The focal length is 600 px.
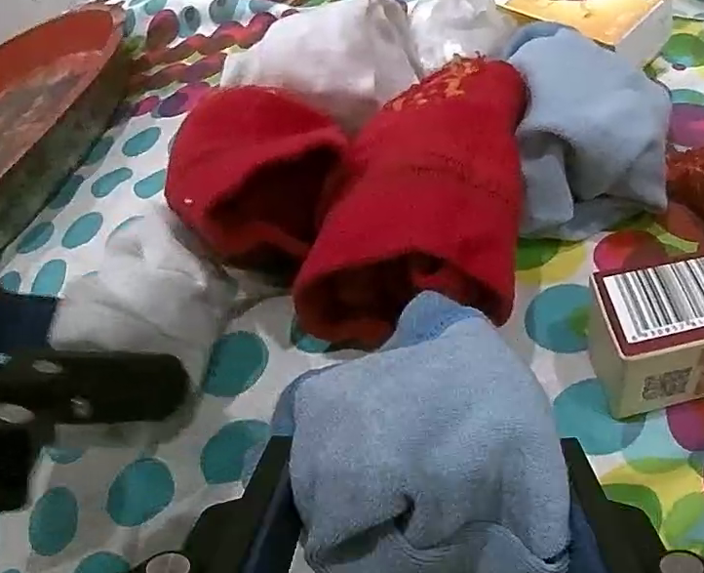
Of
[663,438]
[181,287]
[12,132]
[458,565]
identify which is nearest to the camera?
[458,565]

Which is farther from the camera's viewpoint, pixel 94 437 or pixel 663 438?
pixel 94 437

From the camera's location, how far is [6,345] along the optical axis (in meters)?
0.157

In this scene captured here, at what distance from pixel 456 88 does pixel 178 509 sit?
148 mm

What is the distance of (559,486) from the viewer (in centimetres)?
9.1

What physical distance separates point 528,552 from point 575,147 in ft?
0.378

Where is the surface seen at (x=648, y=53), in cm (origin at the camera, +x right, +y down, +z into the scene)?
(12.6, -10.3, 22.4)

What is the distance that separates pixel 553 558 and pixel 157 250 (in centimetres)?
12.5

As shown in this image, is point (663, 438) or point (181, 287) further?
point (181, 287)

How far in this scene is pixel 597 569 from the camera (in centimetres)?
7.4

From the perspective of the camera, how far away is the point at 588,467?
96mm

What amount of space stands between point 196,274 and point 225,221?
1.7 cm

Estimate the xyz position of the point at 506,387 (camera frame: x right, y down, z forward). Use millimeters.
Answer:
(27, 18, 103)

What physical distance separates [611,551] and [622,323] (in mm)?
66

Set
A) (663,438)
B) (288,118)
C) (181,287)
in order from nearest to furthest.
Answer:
(663,438), (181,287), (288,118)

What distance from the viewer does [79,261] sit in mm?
253

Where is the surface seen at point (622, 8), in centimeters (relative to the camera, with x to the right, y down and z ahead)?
(11.0, -11.8, 21.3)

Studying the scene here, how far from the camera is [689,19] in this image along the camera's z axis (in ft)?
0.824

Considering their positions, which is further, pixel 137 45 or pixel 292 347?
pixel 137 45

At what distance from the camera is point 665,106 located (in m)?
0.175

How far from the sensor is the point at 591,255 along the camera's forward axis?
0.179m

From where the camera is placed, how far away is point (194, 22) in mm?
384

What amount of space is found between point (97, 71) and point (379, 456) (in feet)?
0.966
